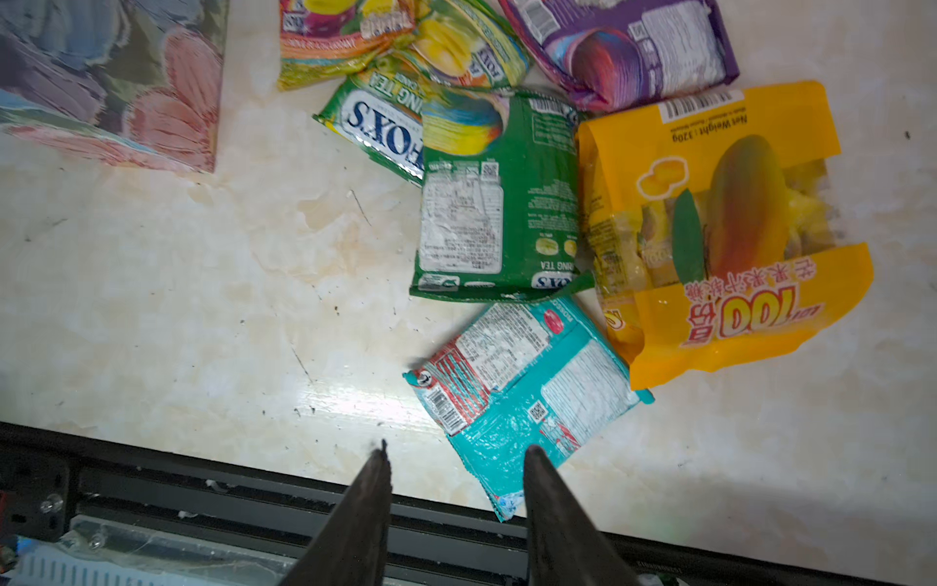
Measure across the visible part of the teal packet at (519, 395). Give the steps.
True size ≈ 13.6 cm
Edges: (454, 448), (598, 331)
Size in the image = √((598 - 454)² + (448 - 331)²) = 186 px
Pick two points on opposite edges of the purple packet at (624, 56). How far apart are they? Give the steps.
True size ≈ 14.4 cm
Edges: (533, 56), (734, 56)
Size in the image = 734 - 533 = 201 px
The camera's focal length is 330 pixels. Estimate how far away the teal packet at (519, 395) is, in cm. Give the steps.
Depth = focal length · true size / size in the image = 330 · 13.6 / 186 = 24.1 cm
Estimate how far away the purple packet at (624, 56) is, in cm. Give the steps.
Depth = focal length · true size / size in the image = 330 · 14.4 / 201 = 23.6 cm
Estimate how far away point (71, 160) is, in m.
0.313
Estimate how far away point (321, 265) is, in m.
0.288
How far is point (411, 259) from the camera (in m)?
0.281
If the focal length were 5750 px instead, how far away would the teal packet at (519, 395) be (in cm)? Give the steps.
Depth = focal length · true size / size in the image = 5750 · 13.6 / 186 = 420.4 cm
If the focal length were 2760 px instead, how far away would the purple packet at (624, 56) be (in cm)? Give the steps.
Depth = focal length · true size / size in the image = 2760 · 14.4 / 201 = 197.7 cm
